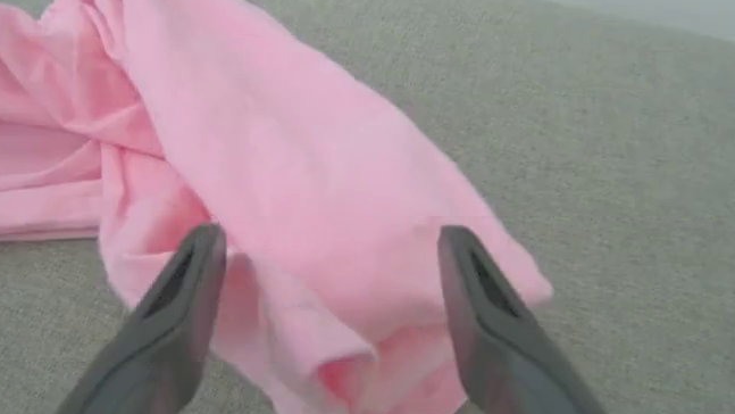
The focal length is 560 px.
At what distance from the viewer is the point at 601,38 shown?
0.35m

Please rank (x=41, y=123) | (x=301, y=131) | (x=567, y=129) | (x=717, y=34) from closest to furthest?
(x=301, y=131)
(x=41, y=123)
(x=567, y=129)
(x=717, y=34)

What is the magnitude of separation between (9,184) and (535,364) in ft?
0.72

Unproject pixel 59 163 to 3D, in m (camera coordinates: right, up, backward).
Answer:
(-0.127, 0.018, -0.222)

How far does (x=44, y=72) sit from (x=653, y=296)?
259mm

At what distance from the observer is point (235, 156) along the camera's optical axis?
0.16 metres

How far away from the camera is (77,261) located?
0.698 feet

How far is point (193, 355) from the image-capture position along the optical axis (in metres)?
0.09

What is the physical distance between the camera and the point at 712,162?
0.923 ft

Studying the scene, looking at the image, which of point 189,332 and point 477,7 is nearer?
point 189,332

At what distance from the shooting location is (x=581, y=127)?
0.941ft

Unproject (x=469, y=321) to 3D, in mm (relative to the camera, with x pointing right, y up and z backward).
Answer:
(16, -18, -89)

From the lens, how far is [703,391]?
8.13 inches

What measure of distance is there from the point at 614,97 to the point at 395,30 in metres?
0.13

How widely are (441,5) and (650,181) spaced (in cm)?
16.8

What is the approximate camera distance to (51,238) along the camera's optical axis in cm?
21.9

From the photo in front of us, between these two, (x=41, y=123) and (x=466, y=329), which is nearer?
(x=466, y=329)

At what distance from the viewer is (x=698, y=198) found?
0.27m

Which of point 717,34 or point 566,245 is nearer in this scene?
point 566,245

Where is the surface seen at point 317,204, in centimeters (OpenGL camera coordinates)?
(-1.3, 0.1, -14.8)

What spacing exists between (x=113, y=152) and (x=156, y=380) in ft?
0.54

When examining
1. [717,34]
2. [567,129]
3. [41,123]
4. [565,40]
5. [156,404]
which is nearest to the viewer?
[156,404]

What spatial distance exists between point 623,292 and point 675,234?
0.04 m
